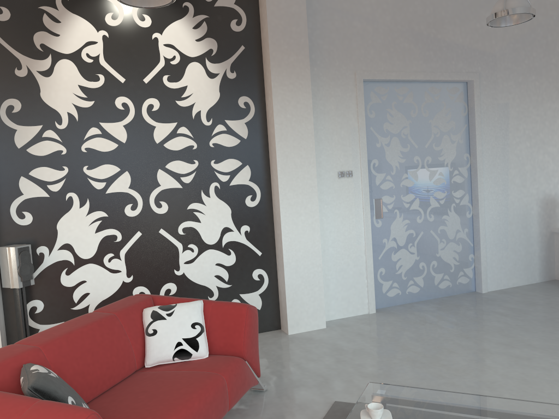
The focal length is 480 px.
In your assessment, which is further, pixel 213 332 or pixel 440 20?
pixel 440 20

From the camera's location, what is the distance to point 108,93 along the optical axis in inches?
165

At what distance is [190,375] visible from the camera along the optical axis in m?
2.83

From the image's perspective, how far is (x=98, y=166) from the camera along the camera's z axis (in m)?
4.19

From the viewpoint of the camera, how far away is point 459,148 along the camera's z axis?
562cm

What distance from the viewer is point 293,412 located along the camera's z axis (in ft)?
10.2

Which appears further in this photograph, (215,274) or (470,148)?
(470,148)

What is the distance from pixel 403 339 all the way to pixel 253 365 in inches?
65.8

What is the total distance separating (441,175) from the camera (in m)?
5.54

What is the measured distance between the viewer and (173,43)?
4.36 m

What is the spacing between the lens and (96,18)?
4.14m

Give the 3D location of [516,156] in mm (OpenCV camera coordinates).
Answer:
(2843, -631, 5802)

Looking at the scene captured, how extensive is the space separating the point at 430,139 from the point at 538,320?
2.18m

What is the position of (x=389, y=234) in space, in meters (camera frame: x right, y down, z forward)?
(1.21, 0.28, 5.33)

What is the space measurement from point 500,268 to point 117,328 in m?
4.60

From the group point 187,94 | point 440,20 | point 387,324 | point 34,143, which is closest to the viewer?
point 34,143

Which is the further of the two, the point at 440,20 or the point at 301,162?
the point at 440,20

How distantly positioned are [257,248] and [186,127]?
132 cm

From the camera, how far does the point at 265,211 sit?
473 centimetres

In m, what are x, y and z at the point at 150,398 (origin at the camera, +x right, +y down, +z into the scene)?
(-0.68, 1.00, 2.56)

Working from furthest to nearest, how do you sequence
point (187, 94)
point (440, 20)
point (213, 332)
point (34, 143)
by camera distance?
point (440, 20), point (187, 94), point (34, 143), point (213, 332)

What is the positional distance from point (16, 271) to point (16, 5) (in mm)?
2150

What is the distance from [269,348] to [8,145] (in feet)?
9.11
